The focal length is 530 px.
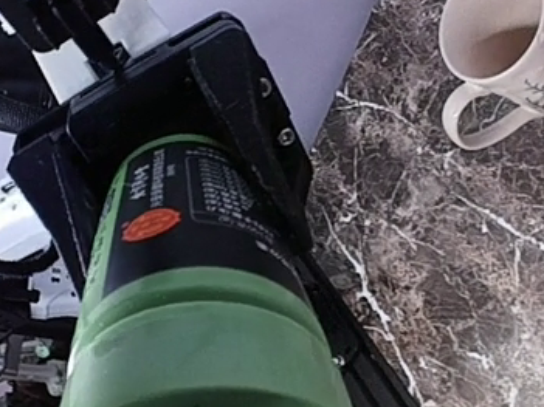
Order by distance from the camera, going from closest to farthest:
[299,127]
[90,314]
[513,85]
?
1. [90,314]
2. [513,85]
3. [299,127]

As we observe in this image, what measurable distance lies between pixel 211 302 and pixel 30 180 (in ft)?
0.352

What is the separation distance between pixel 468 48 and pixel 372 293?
30.1 centimetres

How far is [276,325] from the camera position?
7.9 centimetres

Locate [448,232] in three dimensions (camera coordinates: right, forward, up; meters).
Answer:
(0.173, 0.500, -0.029)

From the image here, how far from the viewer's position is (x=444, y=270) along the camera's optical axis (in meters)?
0.494

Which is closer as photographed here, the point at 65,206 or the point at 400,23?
the point at 65,206

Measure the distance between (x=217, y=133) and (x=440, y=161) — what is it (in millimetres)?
392

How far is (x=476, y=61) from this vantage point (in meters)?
0.357

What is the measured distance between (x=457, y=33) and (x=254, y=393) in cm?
35.5

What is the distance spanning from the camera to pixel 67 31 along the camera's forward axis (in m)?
0.153

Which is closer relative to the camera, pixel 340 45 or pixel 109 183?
pixel 109 183

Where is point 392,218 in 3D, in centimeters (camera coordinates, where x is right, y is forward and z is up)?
(13.2, 56.9, -1.7)

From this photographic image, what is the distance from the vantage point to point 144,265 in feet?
0.296

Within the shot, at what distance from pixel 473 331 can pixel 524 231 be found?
3.95 inches

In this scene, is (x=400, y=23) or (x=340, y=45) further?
(x=340, y=45)

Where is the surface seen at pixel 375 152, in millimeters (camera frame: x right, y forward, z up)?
(122, 613, 59)

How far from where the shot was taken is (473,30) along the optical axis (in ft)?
1.178

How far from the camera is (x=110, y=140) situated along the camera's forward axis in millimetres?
175

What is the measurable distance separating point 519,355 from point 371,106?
13.66 inches

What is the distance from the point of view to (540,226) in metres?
0.413

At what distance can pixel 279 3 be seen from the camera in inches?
25.78

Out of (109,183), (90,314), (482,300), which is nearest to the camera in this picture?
(90,314)
